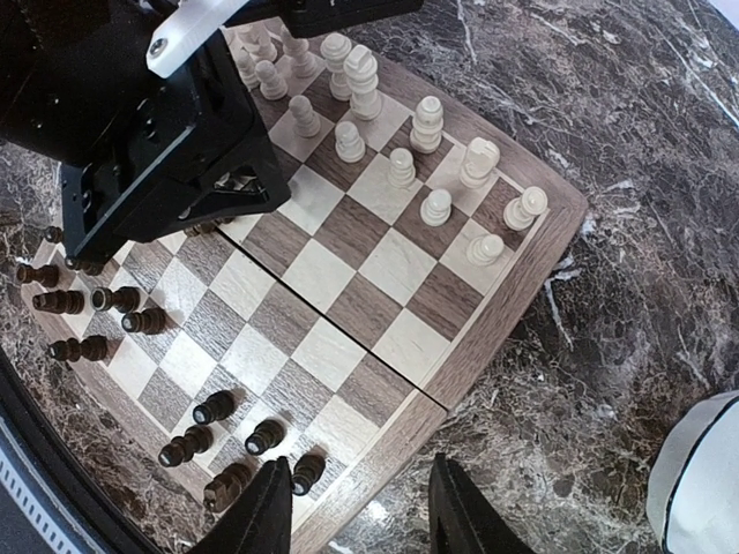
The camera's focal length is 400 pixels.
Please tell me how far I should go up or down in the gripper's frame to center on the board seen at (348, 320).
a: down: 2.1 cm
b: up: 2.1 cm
a

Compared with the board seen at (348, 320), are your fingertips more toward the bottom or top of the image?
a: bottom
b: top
a

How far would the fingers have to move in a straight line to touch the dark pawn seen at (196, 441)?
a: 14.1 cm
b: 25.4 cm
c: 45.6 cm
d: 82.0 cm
a

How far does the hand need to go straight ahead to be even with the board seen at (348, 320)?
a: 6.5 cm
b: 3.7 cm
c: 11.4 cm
c

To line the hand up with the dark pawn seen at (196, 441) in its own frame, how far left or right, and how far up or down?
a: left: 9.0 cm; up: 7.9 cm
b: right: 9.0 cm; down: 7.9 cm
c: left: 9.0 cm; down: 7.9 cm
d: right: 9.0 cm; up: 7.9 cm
c

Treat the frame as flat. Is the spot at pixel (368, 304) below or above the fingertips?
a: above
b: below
a

